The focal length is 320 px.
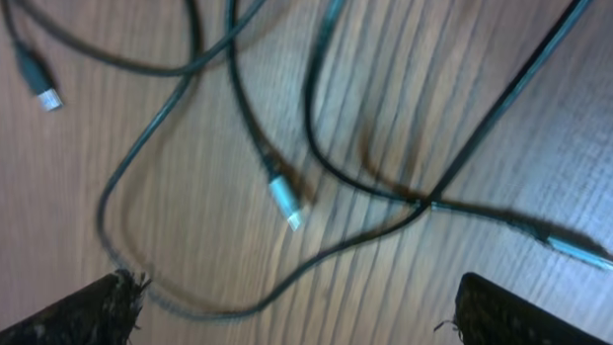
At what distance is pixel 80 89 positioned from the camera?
219 mm

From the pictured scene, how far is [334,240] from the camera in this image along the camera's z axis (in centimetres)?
18.8

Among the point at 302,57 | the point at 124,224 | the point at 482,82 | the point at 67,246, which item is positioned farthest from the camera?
the point at 67,246

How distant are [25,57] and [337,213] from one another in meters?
0.237

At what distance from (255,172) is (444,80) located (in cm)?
11.3

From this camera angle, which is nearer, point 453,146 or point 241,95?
point 453,146

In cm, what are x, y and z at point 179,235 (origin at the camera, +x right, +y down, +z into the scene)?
(-8.9, 4.4, 22.3)

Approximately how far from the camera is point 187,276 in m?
0.230

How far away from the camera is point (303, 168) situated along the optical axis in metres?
0.183

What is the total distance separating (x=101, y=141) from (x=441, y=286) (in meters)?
0.241

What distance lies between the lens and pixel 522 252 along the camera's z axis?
0.522 ft

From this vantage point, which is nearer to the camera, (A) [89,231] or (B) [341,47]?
(B) [341,47]

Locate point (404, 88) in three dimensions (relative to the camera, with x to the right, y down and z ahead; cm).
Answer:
(4.8, -4.1, 15.8)

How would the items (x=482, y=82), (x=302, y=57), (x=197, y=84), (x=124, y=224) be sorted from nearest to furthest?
1. (x=482, y=82)
2. (x=302, y=57)
3. (x=197, y=84)
4. (x=124, y=224)

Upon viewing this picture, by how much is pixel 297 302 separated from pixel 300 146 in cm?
10.2

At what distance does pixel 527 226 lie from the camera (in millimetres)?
155

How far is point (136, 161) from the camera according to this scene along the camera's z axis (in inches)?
8.63

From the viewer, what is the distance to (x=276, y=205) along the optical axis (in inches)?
7.63

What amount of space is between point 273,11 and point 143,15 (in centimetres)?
8.6

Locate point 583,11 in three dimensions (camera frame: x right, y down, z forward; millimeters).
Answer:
(114, -66, 131)

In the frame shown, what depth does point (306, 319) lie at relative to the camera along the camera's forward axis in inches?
8.17

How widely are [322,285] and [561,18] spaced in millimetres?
177

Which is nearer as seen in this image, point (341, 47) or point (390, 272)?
point (341, 47)
